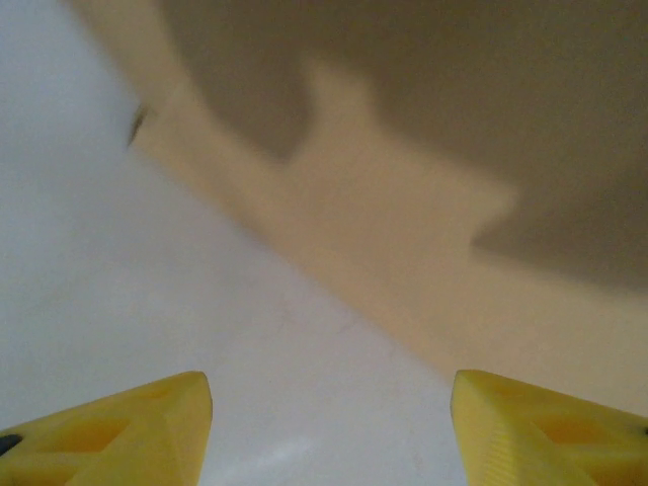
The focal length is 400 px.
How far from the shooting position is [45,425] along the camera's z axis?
0.07 m

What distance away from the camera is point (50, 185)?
0.17 meters

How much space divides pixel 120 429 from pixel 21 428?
0.01 m

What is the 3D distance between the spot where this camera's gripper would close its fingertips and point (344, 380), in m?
0.15

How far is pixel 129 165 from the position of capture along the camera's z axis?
7.28 inches

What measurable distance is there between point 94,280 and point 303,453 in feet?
0.46

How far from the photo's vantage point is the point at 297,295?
0.746ft

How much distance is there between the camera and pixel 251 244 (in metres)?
0.21

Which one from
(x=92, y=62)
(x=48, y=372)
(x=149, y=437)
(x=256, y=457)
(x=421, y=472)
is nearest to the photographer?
(x=149, y=437)

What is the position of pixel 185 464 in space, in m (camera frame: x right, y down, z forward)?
(-0.028, 0.045, 0.080)

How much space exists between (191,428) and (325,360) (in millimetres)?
156

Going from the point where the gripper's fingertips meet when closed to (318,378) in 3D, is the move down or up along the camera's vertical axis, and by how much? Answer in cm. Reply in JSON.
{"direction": "down", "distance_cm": 4.3}

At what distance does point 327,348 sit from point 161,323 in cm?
9.6

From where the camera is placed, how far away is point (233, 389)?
20.1 cm

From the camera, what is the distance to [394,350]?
10.38 inches

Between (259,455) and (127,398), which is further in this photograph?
(259,455)

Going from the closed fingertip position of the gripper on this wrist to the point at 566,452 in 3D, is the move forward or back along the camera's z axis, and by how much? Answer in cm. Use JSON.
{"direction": "back", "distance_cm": 3.5}

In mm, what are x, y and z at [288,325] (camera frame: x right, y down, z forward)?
(-20, 46, 222)

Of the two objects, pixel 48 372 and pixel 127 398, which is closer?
pixel 127 398

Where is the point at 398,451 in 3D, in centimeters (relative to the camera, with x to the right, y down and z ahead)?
(4.8, 13.5, 25.7)

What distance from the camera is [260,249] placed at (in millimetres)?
218

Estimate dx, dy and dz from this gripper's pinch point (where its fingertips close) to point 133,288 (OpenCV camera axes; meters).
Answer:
(-0.089, -0.014, 0.087)

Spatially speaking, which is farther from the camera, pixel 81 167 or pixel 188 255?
pixel 188 255

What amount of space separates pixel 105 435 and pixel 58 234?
0.12m

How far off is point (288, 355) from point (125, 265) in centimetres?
9.6

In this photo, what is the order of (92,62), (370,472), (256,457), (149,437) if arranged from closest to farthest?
(149,437) → (92,62) → (256,457) → (370,472)

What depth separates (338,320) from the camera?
0.24 meters
